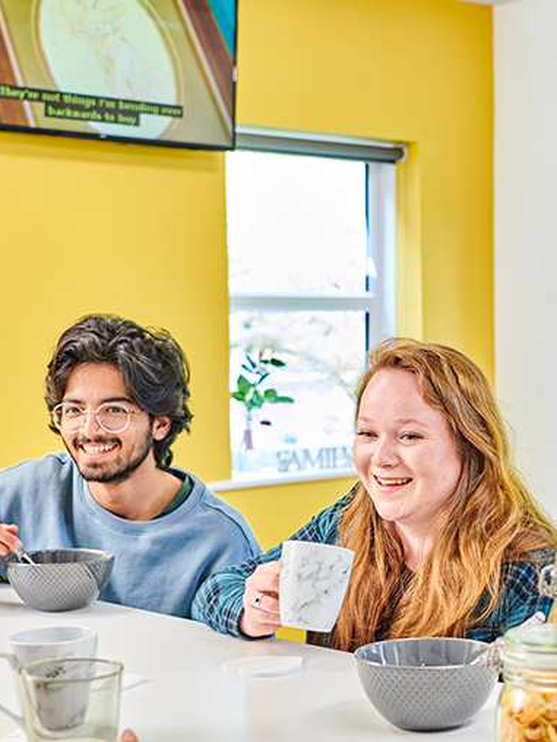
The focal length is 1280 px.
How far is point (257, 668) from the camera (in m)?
1.51
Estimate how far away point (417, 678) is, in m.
1.24
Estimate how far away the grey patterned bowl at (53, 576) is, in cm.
186.6
